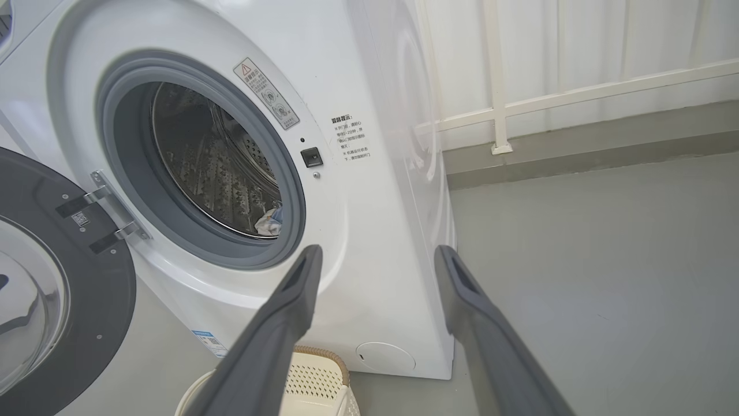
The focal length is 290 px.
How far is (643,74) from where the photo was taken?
2.604ft

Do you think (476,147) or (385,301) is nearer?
(385,301)

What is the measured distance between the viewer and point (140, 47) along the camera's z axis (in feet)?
0.90

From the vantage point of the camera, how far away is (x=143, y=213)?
0.42m

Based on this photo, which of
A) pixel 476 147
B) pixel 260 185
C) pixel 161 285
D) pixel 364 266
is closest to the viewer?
pixel 364 266

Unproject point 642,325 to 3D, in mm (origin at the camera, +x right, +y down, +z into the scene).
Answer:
(462, 204, 458)

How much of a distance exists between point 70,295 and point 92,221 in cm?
10.9

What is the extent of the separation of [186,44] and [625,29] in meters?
1.06

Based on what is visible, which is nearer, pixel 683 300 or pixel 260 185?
pixel 683 300

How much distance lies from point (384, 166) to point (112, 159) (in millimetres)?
370

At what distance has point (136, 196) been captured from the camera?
406mm

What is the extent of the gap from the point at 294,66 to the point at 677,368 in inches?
25.66

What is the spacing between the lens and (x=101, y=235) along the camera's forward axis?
16.00 inches

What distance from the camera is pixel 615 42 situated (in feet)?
2.52

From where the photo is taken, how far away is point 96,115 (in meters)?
0.33

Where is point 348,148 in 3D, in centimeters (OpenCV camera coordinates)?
(-2.0, -5.5, 27.8)

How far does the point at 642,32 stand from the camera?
0.74 metres

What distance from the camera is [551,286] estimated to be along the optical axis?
0.58 meters

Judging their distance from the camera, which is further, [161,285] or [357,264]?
[161,285]

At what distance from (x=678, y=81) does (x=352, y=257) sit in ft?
3.55

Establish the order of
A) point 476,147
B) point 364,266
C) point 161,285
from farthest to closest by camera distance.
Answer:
point 476,147 → point 161,285 → point 364,266

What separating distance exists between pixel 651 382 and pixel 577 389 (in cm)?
10.3

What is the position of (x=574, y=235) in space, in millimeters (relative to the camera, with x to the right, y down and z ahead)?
(487, 72, 664)
